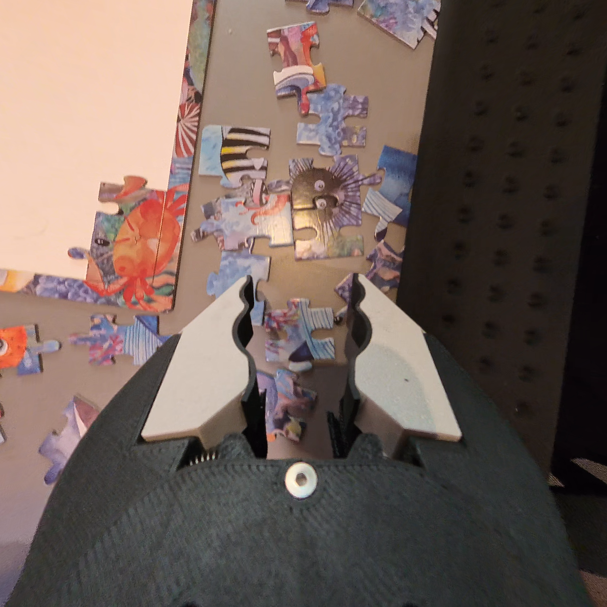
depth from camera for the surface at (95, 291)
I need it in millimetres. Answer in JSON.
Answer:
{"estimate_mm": 176}
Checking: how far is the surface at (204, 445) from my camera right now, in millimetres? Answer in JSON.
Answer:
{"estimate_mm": 63}
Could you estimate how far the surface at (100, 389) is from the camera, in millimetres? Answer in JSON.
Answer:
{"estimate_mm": 176}
